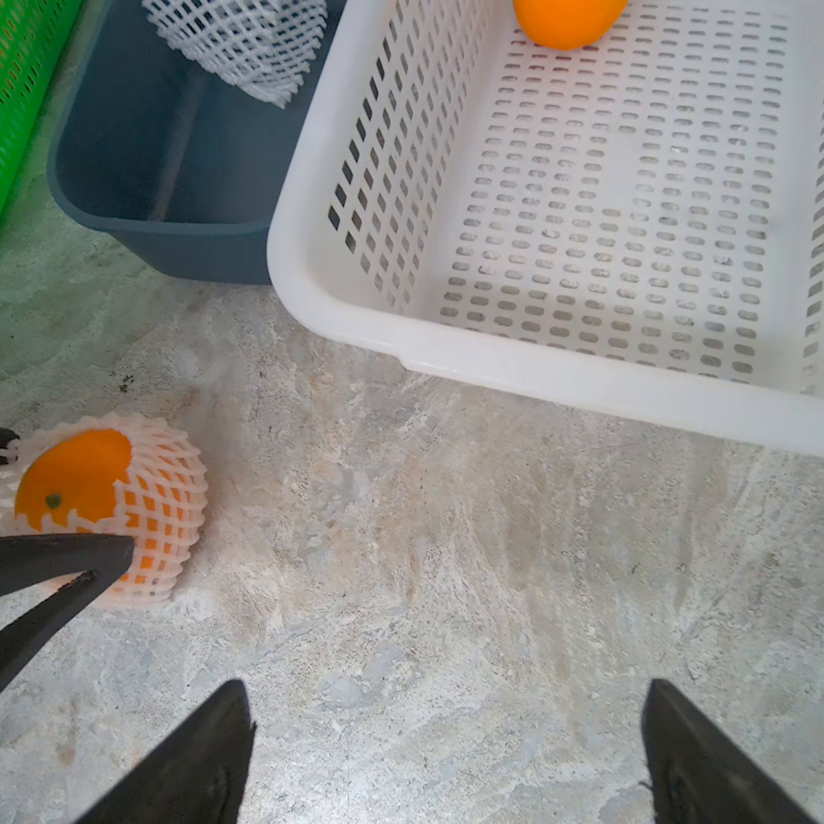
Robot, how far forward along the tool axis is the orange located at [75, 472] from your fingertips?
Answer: about 12.7 cm
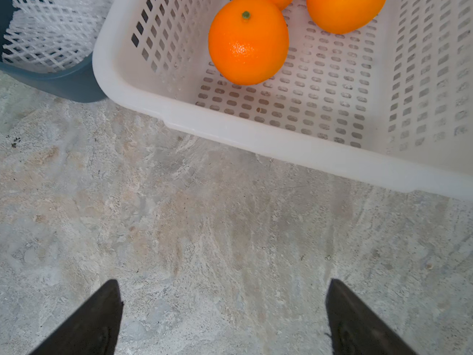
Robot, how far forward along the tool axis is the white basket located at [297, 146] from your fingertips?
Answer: about 6.4 cm
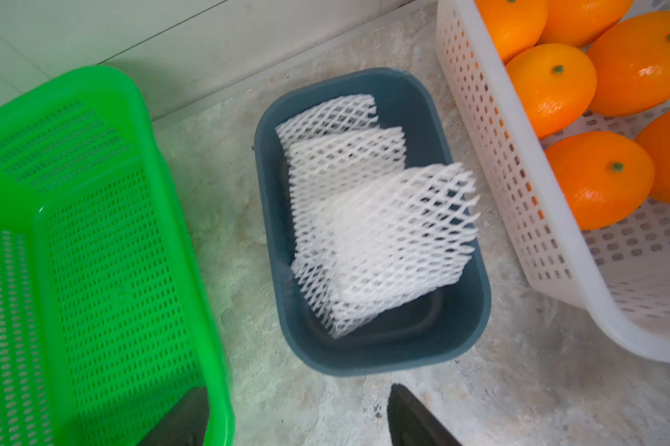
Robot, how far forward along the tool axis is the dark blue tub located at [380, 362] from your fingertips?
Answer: about 8.1 cm
